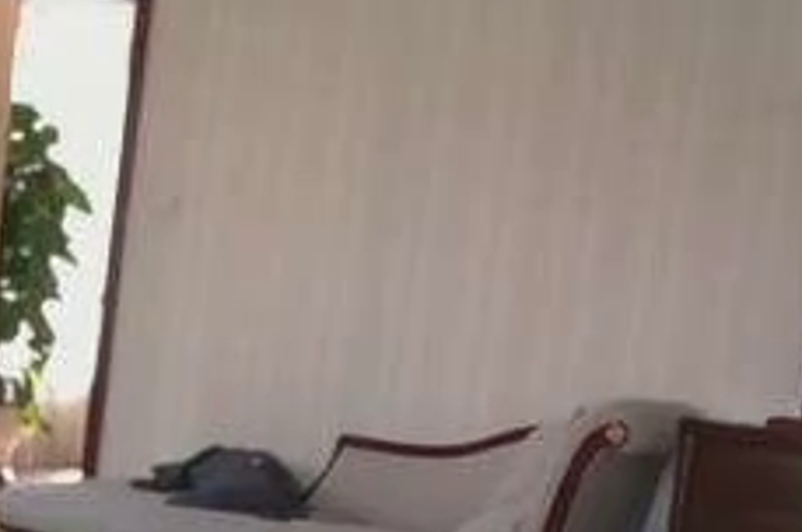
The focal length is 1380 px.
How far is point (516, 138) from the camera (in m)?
4.021
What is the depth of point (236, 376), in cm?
434.3
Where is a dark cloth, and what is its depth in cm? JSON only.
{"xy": [222, 481], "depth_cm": 397.2}
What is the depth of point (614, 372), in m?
3.941
